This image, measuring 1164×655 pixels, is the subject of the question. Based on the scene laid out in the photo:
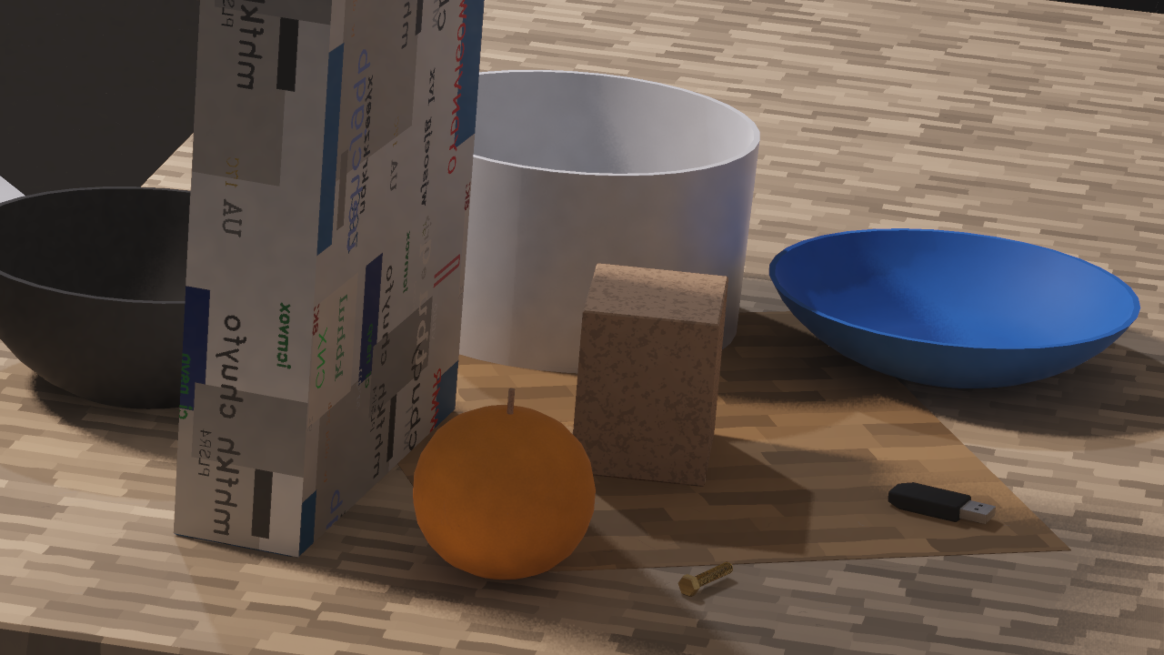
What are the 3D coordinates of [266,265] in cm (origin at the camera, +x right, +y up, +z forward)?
(-12.3, 2.4, 171.6)

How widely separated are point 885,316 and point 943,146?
1.045 ft

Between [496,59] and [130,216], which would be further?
[496,59]

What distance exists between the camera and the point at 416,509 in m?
1.735

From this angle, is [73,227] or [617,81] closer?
[73,227]

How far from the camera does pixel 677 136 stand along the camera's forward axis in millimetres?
2102

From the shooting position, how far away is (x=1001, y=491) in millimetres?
1884

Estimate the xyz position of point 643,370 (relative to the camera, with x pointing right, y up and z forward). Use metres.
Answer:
(0.026, -0.018, 1.847)

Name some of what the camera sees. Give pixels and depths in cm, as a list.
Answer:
- box [650,373]: 184.7 cm
- plug [939,503]: 184.5 cm

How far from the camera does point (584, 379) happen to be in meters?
1.850

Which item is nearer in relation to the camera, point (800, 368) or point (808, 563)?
point (808, 563)

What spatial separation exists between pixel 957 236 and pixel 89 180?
266.0 cm

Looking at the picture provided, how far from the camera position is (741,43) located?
2555mm

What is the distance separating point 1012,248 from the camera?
6.904 ft

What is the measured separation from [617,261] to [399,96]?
223 millimetres

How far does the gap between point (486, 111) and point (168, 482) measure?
353mm

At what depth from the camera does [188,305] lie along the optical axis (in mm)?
1732

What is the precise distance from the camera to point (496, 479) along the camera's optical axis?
1.709 metres
